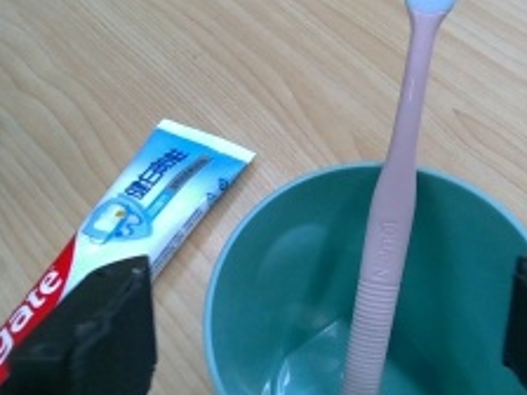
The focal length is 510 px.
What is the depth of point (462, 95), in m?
0.289
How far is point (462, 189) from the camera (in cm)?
13.9
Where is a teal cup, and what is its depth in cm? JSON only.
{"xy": [481, 229], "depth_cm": 14.3}
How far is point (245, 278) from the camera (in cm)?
15.0
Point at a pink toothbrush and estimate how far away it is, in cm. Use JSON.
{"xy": [384, 259], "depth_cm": 14.7}
